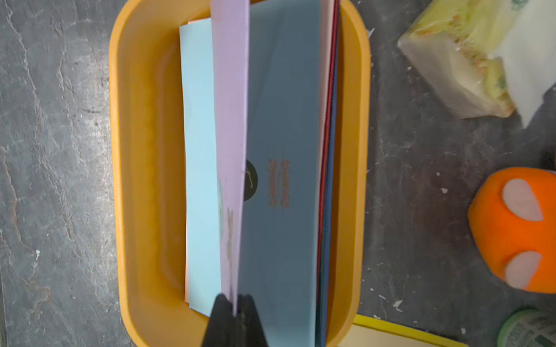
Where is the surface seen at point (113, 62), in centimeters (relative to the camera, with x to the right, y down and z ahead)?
(-10.0, -6.3, 14.5)

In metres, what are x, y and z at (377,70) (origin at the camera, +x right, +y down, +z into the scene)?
(0.086, -0.086, 0.247)

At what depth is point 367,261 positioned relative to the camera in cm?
27.3

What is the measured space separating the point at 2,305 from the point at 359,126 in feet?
1.092

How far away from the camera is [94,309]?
230 millimetres

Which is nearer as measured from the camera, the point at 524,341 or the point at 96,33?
the point at 96,33

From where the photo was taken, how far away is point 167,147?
8.50 inches

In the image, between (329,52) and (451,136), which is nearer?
(329,52)

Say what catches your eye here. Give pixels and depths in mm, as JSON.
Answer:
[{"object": "light blue envelope", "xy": [283, 103], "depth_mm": 165}, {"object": "yellow envelope", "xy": [414, 336], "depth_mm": 295}]

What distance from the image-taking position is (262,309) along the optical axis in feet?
0.610

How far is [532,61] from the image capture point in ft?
0.746

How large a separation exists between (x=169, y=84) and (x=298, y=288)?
17.4 centimetres

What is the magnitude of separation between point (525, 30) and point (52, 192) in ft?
1.290

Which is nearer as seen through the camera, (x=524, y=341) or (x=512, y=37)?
(x=512, y=37)

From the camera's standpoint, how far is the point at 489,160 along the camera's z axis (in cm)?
28.1

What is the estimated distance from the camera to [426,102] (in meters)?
0.260

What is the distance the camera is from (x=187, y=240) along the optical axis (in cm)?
21.9

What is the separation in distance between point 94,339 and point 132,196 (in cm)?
16.0
